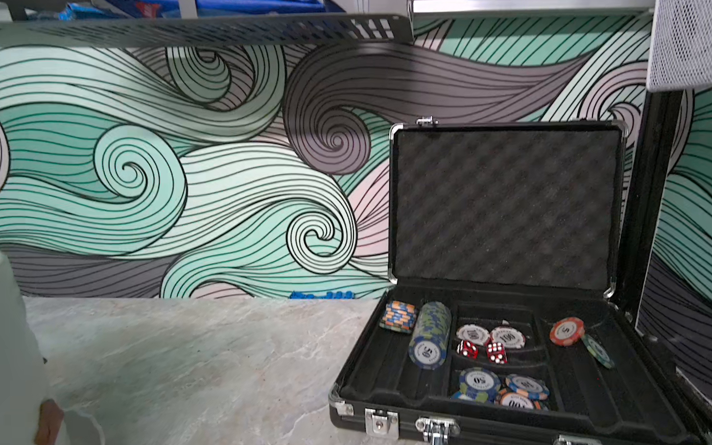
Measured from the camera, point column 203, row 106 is 20.1 inches away.
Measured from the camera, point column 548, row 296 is 14.1 inches away.
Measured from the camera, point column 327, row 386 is 12.1 inches away.
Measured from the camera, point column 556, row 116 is 16.0 inches away.
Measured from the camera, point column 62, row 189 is 23.3 inches away.
